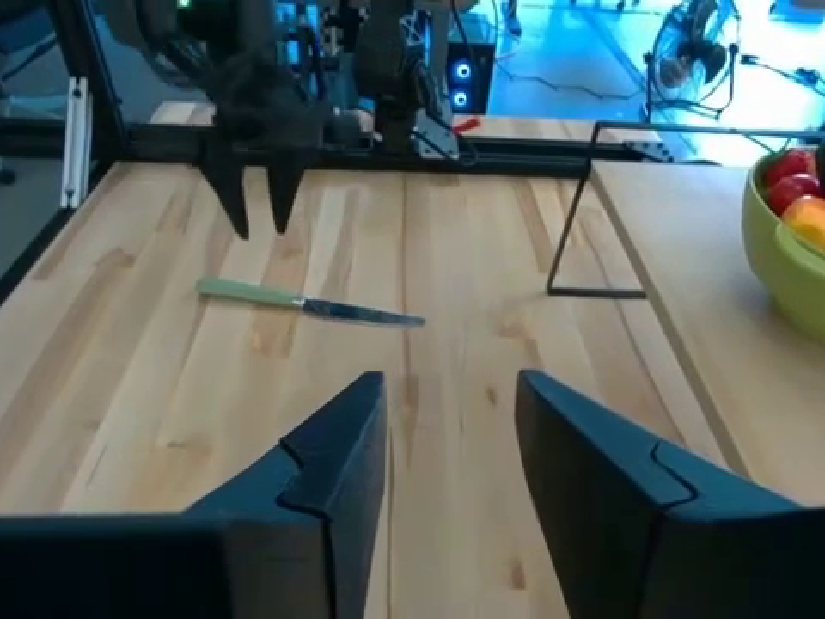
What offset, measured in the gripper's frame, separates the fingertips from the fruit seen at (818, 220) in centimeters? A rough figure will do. Right: 19cm, up: 0cm, forward: 17cm
